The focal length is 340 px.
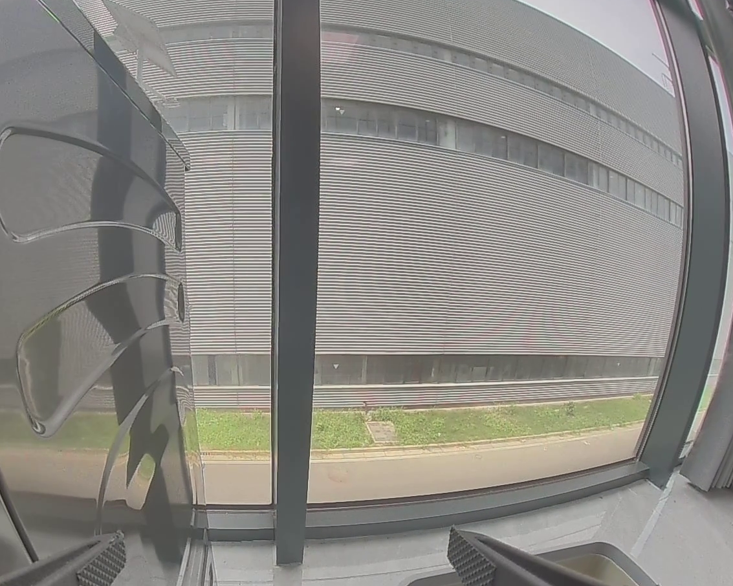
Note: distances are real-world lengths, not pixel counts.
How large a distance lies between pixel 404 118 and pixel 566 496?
126.6cm

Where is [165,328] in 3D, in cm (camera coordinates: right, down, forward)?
(-19.6, 3.0, 29.1)

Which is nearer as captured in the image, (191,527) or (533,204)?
(191,527)

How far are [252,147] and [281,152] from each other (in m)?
0.156

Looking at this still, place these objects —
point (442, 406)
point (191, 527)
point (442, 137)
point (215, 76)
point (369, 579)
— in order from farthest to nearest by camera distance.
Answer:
point (442, 406) > point (442, 137) > point (215, 76) > point (369, 579) > point (191, 527)

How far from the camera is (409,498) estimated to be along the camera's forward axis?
0.902 m

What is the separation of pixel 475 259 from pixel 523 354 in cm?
34.2

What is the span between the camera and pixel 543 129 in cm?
93.3

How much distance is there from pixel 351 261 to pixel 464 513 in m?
0.802

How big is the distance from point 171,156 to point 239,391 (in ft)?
1.965

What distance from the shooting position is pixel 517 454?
42.19 inches

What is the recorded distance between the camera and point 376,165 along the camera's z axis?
0.806m

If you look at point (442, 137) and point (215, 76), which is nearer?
point (215, 76)

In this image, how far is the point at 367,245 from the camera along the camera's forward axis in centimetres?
82.5

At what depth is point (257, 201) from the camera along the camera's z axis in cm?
72.4

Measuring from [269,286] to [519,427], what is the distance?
3.020 feet

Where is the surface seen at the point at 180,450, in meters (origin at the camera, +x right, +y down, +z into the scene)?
(-0.206, 0.175, 0.310)

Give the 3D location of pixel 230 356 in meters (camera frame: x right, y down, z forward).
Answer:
(-0.320, 0.146, 0.743)

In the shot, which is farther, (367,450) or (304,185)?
(367,450)

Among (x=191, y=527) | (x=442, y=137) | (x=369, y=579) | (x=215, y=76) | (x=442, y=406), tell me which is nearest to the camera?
(x=191, y=527)

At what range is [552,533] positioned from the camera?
810mm

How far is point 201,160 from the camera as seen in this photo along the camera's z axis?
0.684 m

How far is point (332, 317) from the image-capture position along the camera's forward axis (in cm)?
82.1
